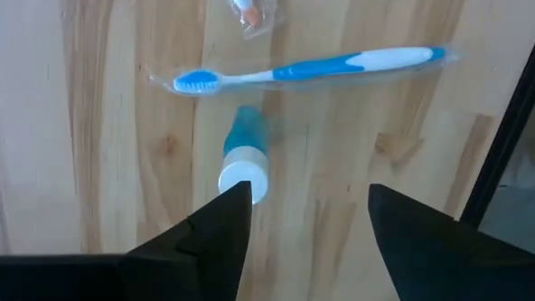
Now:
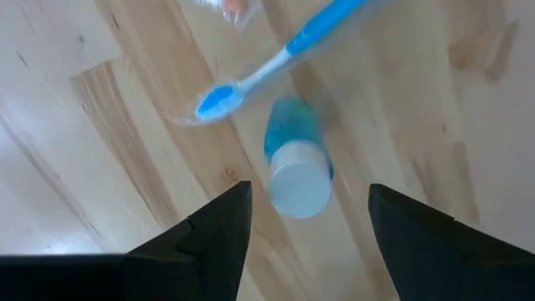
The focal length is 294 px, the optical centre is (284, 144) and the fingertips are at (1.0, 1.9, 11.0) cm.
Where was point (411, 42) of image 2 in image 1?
[357, 118]
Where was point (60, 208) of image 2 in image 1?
out of view
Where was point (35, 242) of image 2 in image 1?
out of view
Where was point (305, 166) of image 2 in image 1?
[255, 169]
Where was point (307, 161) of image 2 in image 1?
[257, 166]
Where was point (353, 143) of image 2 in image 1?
[283, 165]
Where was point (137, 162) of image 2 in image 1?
[87, 90]
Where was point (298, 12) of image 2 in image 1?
[294, 51]
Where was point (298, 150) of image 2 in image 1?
[253, 155]
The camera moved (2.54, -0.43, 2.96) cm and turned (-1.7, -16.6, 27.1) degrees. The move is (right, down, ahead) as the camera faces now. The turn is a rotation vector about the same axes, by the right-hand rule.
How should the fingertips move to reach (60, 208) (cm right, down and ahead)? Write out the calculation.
Match in image 1: out of view, so can't triangulate
Depth ≈ 22.4 cm
Right of the camera ≈ -17.4 cm
Down from the camera ≈ 4.9 cm
From the fingertips = (right, down, depth) - fingertips = (-17.4, 4.9, 22.4) - (1.0, 1.9, 11.0) = (-18.4, 3.0, 11.4) cm
Between the fingers? no
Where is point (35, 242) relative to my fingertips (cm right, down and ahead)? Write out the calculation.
Match in image 1: out of view, so can't triangulate
Depth ≈ 23.4 cm
Right of the camera ≈ -20.1 cm
Down from the camera ≈ 7.9 cm
From the fingertips = (right, down, depth) - fingertips = (-20.1, 7.9, 23.4) - (1.0, 1.9, 11.0) = (-21.1, 6.0, 12.4) cm
Between the fingers? no
